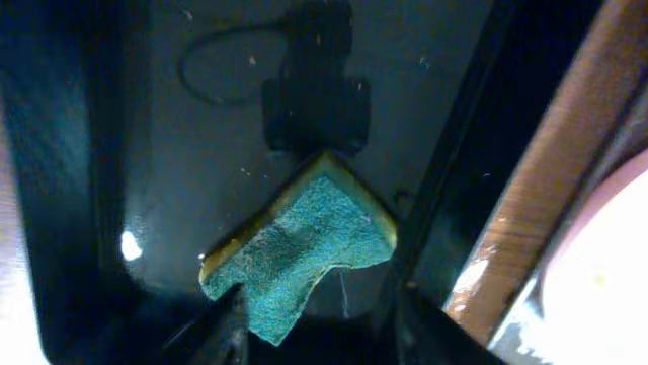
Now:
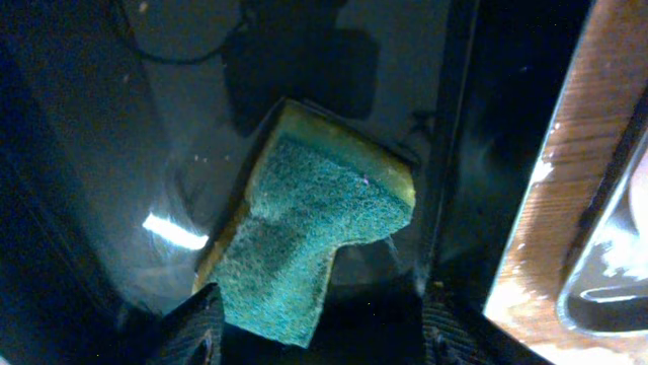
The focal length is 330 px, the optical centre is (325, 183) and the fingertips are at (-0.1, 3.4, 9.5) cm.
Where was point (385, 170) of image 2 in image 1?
[380, 217]
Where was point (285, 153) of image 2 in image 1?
[320, 184]
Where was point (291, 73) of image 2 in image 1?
[327, 128]
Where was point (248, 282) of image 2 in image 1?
[253, 276]
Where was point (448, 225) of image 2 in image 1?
[415, 269]
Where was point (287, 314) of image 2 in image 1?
[273, 312]
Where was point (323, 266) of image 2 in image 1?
[312, 280]
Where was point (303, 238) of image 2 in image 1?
[310, 250]
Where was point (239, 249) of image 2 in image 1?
[254, 248]
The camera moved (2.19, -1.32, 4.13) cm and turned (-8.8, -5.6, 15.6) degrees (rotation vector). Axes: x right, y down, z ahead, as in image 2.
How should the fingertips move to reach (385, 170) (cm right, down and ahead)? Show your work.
Match in image 1: (380, 217)
Lens distortion: small
Without the rotation = (380, 217) rotated by (8.8, 5.6, -15.6) degrees = (414, 146)
Shift in x = 414 − 385 = 29 px
Pixels from centre = 414 − 325 = 89 px
Depth = (focal length × move right − pixels from centre × move ahead) ÷ shift = (330 × 2.19 − 89 × 4.13) ÷ 29 = (722.7 − 367.57) ÷ 29 = 355.13 ÷ 29 = 12.2 cm
Right of the camera = (x − centre x) × depth ÷ focal length = (385 − 325) × 12.2 ÷ 330 = 2.2 cm
Down from the camera = (y − centre y) × depth ÷ focal length = (170 − 183) × 12.2 ÷ 330 = -0.5 cm
From the fingertips = (right, down, depth) − fingertips = (2.2, -0.5, 12.2) − (-0.1, 3.4, 9.5) = (2.3, -3.9, 2.7) cm
If I closed now, would that point be between the fingertips? no
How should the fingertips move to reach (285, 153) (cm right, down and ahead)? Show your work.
Match in image 1: (320, 184)
Lens distortion: small
Without the rotation = (320, 184) rotated by (8.8, 5.6, -15.6) degrees = (346, 130)
Shift in x = 346 − 285 = 61 px
Pixels from centre = 346 − 325 = 21 px
Depth = (focal length × move right − pixels from centre × move ahead) ÷ shift = (330 × 2.19 − 21 × 4.13) ÷ 61 = (722.7 − 86.73) ÷ 61 = 635.97 ÷ 61 = 10.4 cm
Right of the camera = (x − centre x) × depth ÷ focal length = (285 − 325) × 10.4 ÷ 330 = -1.3 cm
Down from the camera = (y − centre y) × depth ÷ focal length = (153 − 183) × 10.4 ÷ 330 = -0.9 cm
From the fingertips = (right, down, depth) − fingertips = (-1.3, -0.9, 10.4) − (-0.1, 3.4, 9.5) = (-1.2, -4.3, 0.9) cm
If I closed now, would that point be between the fingertips? no
